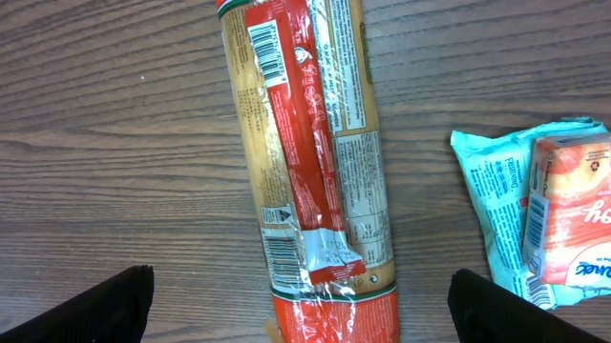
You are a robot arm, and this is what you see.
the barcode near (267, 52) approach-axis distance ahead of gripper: 10 cm
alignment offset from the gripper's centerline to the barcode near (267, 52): 2 cm left, 6 cm up
